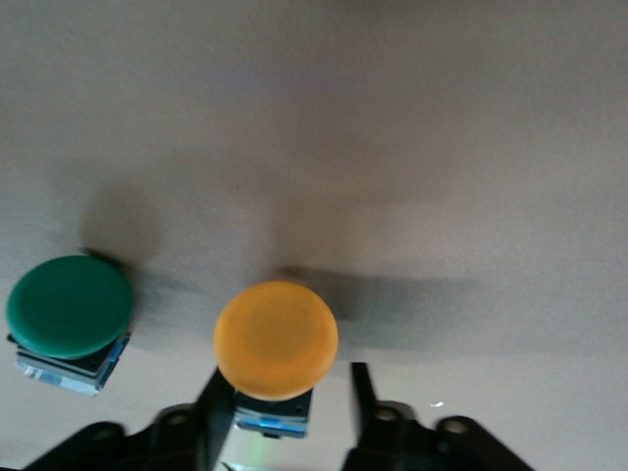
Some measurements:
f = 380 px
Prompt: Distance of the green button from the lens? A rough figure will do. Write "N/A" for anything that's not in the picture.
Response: 5 in

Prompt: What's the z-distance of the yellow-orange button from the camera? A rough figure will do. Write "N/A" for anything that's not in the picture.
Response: 4 in

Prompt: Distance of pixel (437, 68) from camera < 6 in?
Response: Yes

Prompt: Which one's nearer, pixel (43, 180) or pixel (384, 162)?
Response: Pixel (384, 162)

